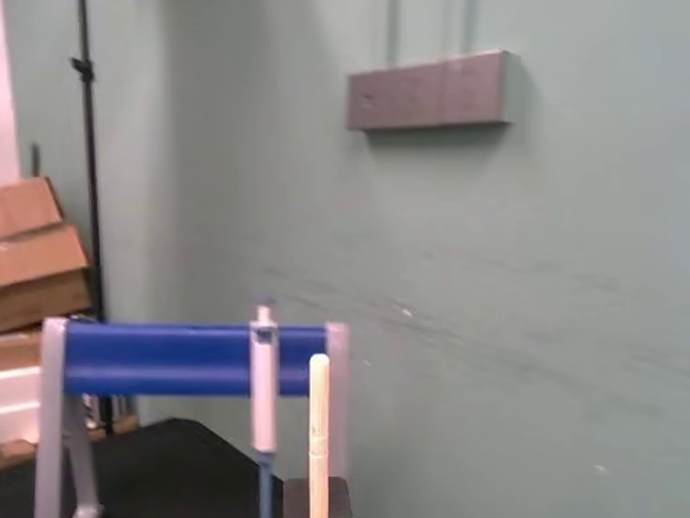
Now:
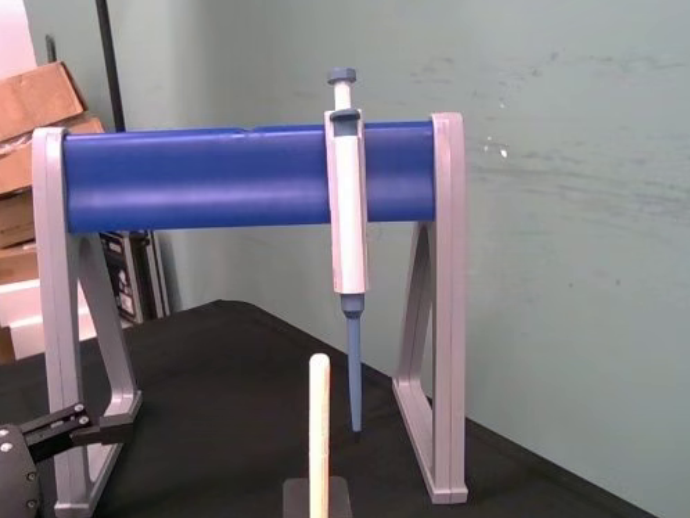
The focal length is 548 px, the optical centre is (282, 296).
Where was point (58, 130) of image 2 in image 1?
[64, 319]
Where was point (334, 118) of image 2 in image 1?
[256, 330]
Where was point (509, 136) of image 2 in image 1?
[411, 301]
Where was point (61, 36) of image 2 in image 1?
[46, 146]
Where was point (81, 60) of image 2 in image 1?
[63, 172]
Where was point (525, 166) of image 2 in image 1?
[422, 325]
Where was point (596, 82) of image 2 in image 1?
[467, 272]
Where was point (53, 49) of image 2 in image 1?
[37, 155]
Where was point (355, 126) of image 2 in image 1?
[270, 338]
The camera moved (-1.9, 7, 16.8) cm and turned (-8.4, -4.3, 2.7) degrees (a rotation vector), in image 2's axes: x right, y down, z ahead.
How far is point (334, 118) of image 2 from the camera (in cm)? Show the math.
In image 1: (256, 330)
Lens distortion: small
With the camera's turn undone = (256, 330) rotated by (8.4, 4.3, -2.7) degrees = (297, 250)
Parallax in y = 250 - 118 = 132 px
Pixels from centre = 250 - 296 = -46 px
Depth = (focal length * move down - pixels from centre * move ahead) / parallax = (548 * 7 - (-46) * 16.8) / 132 = (3836 - (-772.8)) / 132 = 4608.8 / 132 = 34.9 cm
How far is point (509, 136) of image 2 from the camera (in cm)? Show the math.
In image 1: (411, 301)
Lens distortion: small
With the camera's turn undone = (411, 301) rotated by (8.4, 4.3, -2.7) degrees = (455, 212)
Parallax in y = 212 - 136 = 76 px
Pixels from centre = 212 - 296 = -84 px
Depth = (focal length * move down - pixels from centre * move ahead) / parallax = (548 * 7 - (-84) * 16.8) / 76 = (3836 - (-1411.2)) / 76 = 5247.2 / 76 = 69.0 cm
